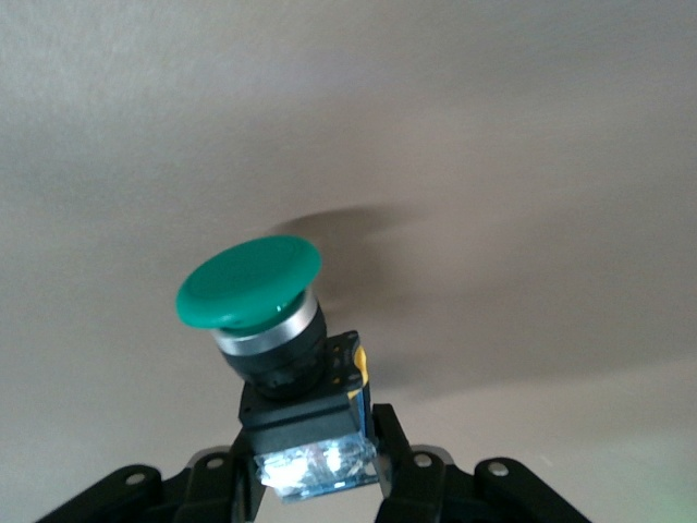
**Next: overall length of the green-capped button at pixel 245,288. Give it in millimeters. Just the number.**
36

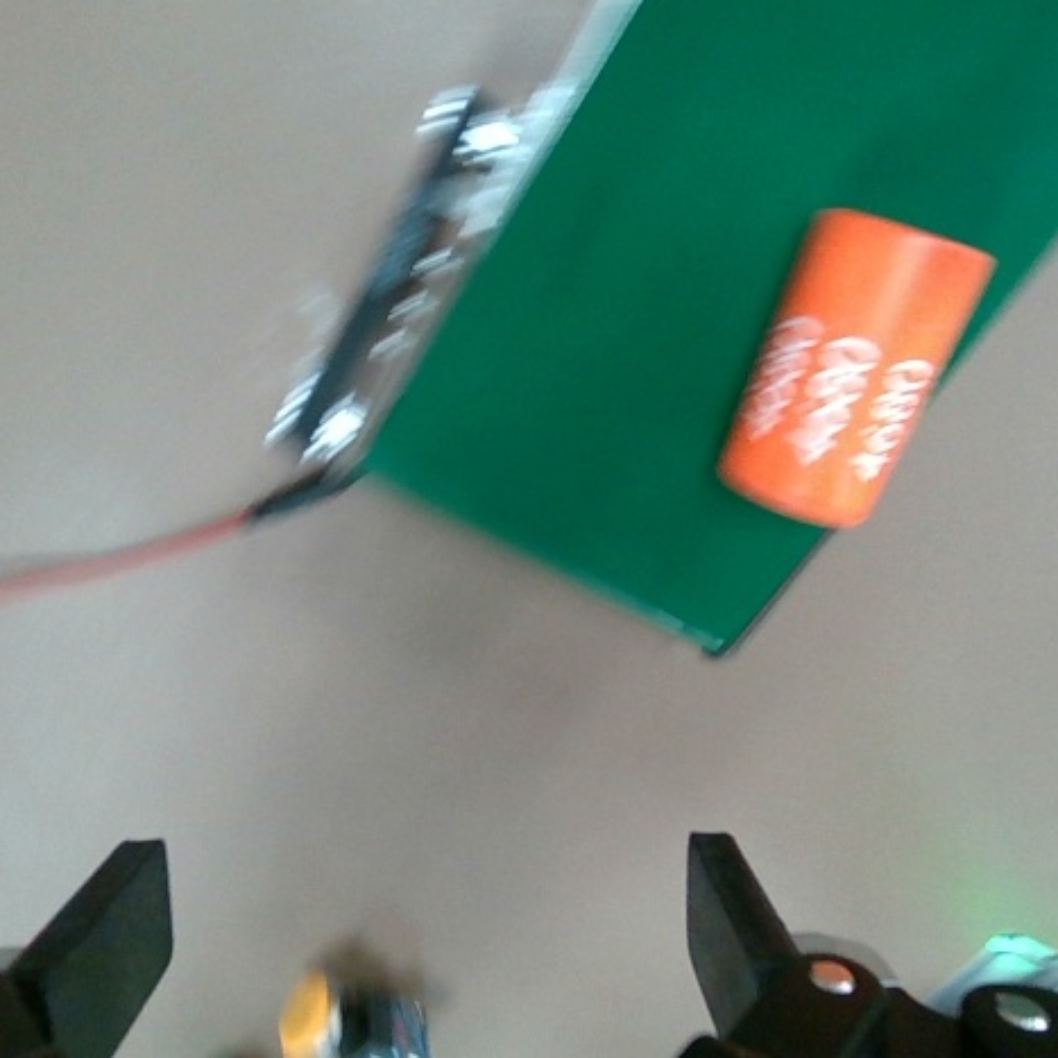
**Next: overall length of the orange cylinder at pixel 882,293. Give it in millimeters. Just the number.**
86

